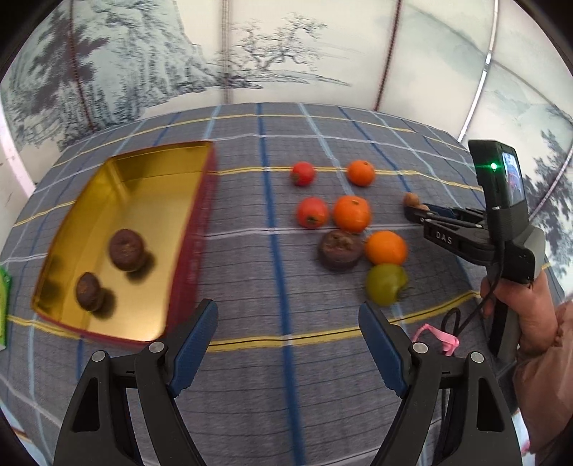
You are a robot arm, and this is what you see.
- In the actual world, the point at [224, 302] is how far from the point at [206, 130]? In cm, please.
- around 34.5 cm
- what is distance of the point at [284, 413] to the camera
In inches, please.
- around 4.8 in
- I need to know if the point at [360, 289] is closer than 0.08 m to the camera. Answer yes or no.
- no
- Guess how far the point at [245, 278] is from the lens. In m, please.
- around 0.189 m
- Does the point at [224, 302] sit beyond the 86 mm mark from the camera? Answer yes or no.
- yes
